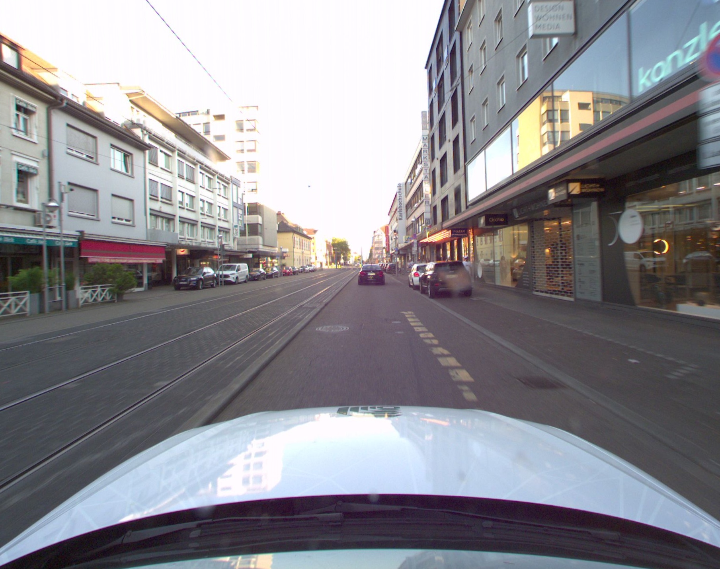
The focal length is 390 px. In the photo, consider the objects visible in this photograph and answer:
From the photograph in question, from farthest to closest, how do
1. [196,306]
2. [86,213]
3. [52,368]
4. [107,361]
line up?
[86,213]
[196,306]
[107,361]
[52,368]

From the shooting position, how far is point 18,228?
53.6 ft

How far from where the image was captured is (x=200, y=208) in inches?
1490

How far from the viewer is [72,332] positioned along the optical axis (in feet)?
31.1

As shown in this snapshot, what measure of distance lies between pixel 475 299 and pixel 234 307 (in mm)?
9006

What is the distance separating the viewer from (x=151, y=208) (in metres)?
30.1

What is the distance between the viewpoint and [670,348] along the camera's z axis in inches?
239

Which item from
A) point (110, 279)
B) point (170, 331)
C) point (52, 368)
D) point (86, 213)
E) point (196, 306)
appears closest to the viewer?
point (52, 368)

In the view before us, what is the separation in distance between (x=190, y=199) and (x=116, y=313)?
2565 cm

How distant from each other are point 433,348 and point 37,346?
25.6 ft

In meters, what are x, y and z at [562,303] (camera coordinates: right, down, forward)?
(6.47, 0.56, 12.26)

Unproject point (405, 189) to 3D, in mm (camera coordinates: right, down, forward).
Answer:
(7795, -16080, 64581)

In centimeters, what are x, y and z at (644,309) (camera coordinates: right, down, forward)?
(682, 57, 922)

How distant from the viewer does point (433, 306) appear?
1363 cm

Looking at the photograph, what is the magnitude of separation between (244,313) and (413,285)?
11.3 metres

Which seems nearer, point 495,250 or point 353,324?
point 353,324

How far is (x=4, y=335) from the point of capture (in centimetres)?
1038

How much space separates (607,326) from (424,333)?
3892 mm

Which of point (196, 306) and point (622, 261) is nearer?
point (622, 261)

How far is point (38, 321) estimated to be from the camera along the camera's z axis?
13.6 m

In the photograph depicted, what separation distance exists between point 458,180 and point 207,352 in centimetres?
2314

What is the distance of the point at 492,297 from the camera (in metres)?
15.2
